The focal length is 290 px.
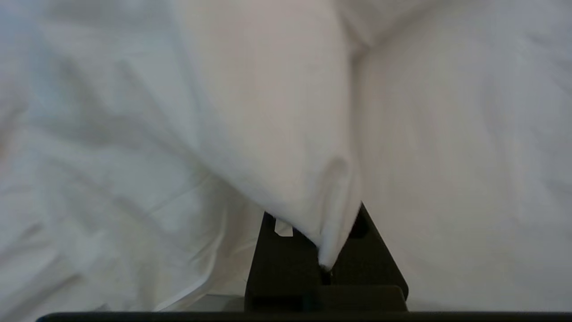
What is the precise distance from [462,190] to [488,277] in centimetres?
7.8

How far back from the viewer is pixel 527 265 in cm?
23.8

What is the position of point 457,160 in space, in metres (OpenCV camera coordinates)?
(0.160, -0.001, 0.271)

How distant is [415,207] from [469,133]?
87 mm

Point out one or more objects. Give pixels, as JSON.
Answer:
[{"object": "duvet fabric", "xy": [268, 134]}]

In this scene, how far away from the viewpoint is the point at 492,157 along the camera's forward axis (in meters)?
0.260

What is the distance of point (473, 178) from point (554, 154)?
2.42 inches

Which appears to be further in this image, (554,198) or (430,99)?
(430,99)

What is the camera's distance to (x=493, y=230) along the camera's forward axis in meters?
0.250

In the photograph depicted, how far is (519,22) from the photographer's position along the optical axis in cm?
28.0

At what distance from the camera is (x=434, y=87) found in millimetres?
289

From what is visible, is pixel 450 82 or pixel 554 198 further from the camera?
pixel 450 82

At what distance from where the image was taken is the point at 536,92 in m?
0.257

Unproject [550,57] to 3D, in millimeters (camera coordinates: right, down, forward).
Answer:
(237, -94, 259)

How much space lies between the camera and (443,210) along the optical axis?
0.267 m

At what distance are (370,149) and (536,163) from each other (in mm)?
139

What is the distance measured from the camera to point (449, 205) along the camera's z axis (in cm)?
26.6
